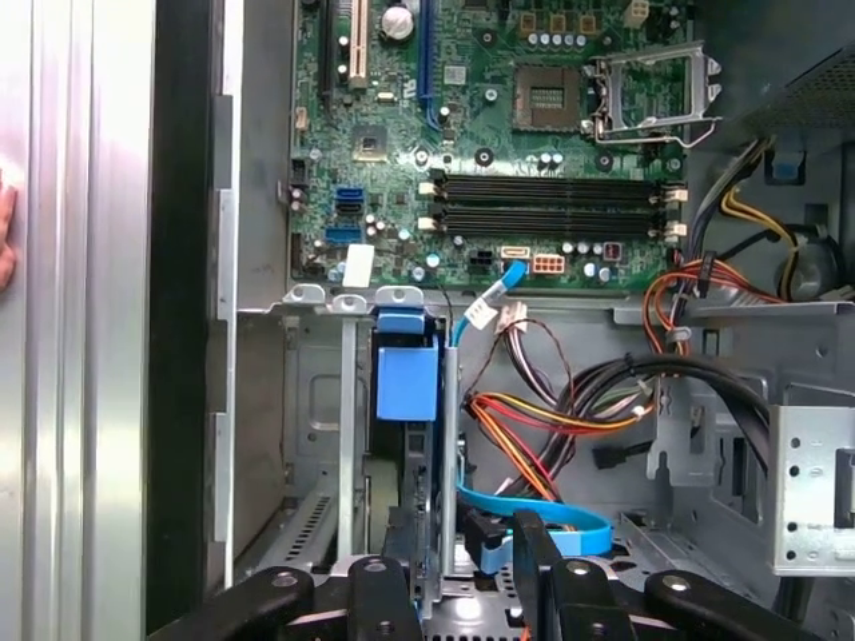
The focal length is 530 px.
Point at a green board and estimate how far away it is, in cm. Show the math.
Location: (482, 50)
Edge pixels: (294, 134), (677, 149)
Size in pixels = √((677 − 294)² + (149 − 134)²) = 383 px
Actual size ≈ 23.8 cm
Distance = focal length × actual size / size in pixels = 530 × 23.8 / 383 = 32.9 cm
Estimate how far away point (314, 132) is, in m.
0.326
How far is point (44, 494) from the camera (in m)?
0.348
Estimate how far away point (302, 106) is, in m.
0.326
